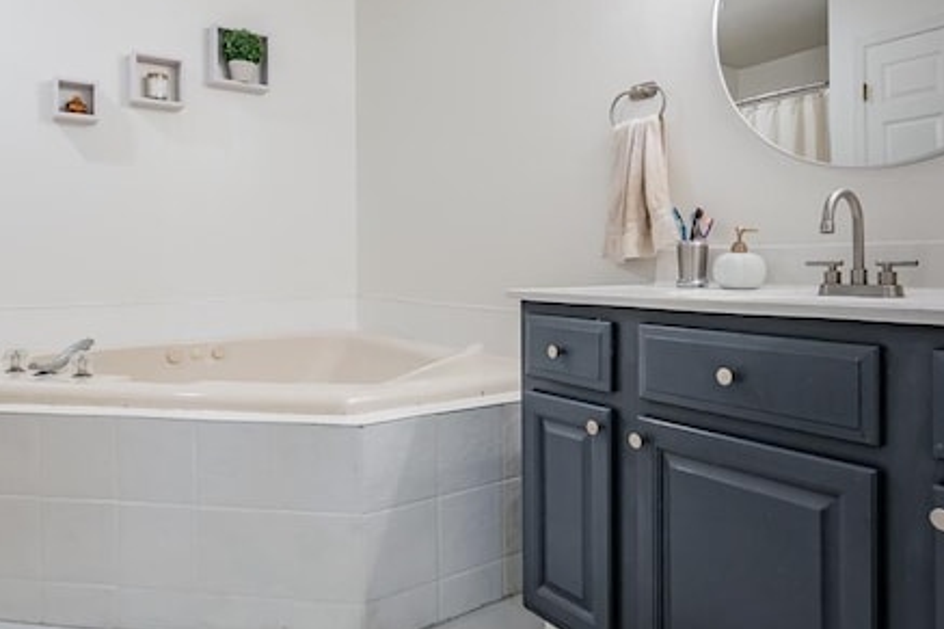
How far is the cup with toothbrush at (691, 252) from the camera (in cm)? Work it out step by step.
Opposite edges: (696, 207), (699, 287)
True size across the line of sight: about 19.2 cm
Apparent size = sqrt((699 - 696)^2 + (287 - 207)^2) = 80 px
Focal length: about 690 px
Depth = focal length * true size / apparent size = 690 * 19.2 / 80 = 165.6 cm
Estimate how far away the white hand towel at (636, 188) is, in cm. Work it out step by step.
Opposite edges: (625, 120), (644, 259)
True size across the line of sight: about 38.0 cm
Apparent size = sqrt((644 - 625)^2 + (259 - 120)^2) = 140 px
Depth = focal length * true size / apparent size = 690 * 38.0 / 140 = 187.3 cm
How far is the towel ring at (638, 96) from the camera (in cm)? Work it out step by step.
Opposite edges: (609, 106), (665, 100)
True size across the line of sight: about 15.8 cm
Apparent size = sqrt((665 - 609)^2 + (106 - 100)^2) = 56 px
Depth = focal length * true size / apparent size = 690 * 15.8 / 56 = 194.7 cm
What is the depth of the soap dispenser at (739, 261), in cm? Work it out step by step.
Opposite edges: (739, 226), (739, 289)
True size across the line of sight: about 13.8 cm
Apparent size = 289 - 226 = 63 px
Depth = focal length * true size / apparent size = 690 * 13.8 / 63 = 151.1 cm
